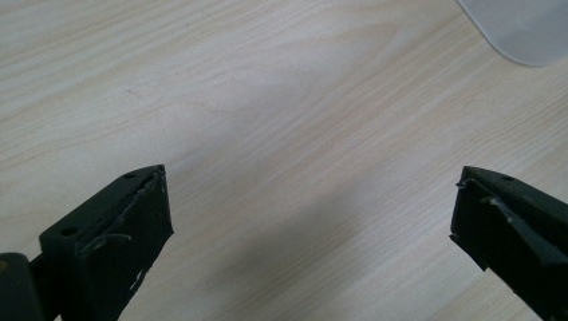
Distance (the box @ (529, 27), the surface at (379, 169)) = 13 centimeters
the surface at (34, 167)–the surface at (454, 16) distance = 24 centimeters
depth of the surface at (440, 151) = 15 centimeters
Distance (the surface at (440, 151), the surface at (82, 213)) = 15 centimeters
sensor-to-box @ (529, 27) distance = 17 centimeters
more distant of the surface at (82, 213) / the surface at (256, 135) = the surface at (256, 135)
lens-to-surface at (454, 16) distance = 17 centimeters
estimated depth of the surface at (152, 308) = 13 centimeters
